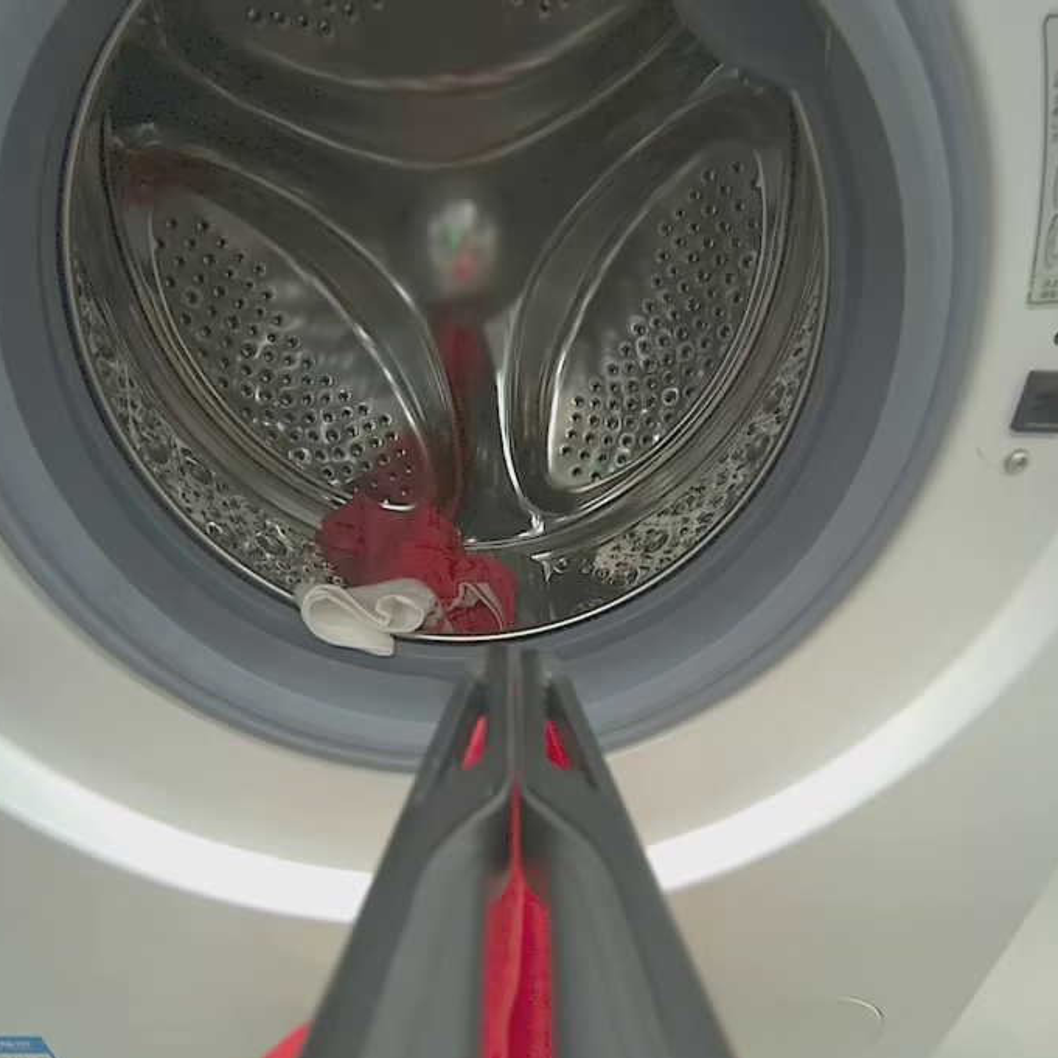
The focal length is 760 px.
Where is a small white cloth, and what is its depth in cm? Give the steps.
Position in the image: (358, 616)
Edges: (306, 623), (429, 615)
Size in the image = √((429 - 306)² + (623 - 615)²) = 123 px
True size ≈ 5.2 cm
Distance from the camera = focal length · true size / size in the image = 760 · 5.2 / 123 = 32.1 cm
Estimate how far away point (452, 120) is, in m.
0.458
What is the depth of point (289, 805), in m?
0.295
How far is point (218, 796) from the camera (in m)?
0.289
